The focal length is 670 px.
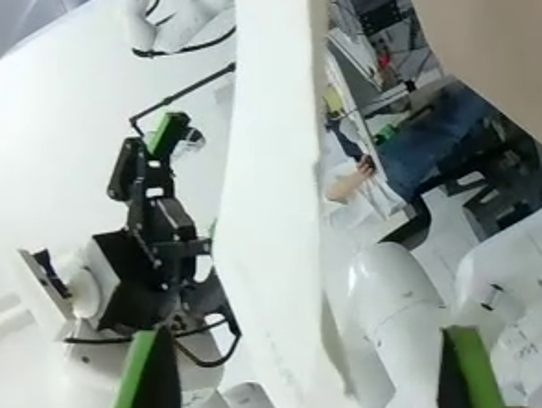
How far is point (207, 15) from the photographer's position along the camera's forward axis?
7.993 ft

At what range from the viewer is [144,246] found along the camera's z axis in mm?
529

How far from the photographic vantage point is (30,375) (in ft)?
14.294

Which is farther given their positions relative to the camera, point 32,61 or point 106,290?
point 32,61

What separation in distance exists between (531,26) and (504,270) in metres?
0.373

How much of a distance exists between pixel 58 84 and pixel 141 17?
5.659 feet

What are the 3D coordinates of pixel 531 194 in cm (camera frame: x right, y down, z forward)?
(133.3, -3.9, 324.4)

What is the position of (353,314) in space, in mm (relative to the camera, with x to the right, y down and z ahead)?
(112, 154, 914)

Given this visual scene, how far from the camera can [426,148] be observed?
3.095 metres

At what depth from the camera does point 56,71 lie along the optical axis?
12.735ft

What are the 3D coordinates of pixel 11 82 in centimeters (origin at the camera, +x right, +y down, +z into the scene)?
(-160.7, -73.1, 387.1)

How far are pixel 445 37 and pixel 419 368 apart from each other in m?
0.412

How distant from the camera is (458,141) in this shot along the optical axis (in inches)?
122.82

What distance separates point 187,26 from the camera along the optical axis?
2.461 metres

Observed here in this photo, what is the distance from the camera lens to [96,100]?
3.997m

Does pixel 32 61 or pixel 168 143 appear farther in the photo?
pixel 32 61

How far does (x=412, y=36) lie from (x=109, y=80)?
1.891 metres

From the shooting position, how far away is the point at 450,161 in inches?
128.54

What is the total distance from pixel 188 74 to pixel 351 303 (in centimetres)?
326.4

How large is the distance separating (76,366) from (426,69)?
2.606 metres
